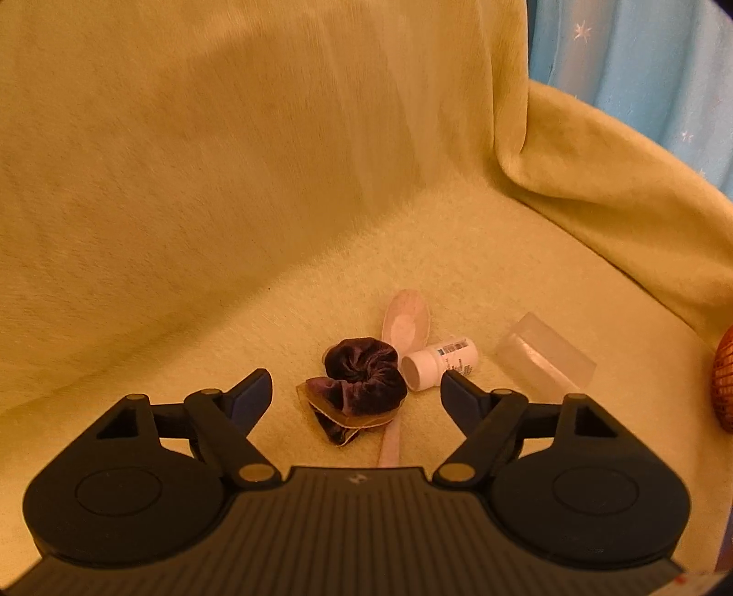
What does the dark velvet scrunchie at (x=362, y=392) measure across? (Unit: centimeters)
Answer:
5.2 cm.
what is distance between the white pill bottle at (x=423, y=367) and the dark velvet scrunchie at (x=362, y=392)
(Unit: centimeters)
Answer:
4.7 cm.
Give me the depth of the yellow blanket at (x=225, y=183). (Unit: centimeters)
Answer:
18.3 cm.
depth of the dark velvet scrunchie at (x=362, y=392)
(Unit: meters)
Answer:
0.172 m.
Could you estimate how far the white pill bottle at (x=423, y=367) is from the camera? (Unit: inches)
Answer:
7.9 in.
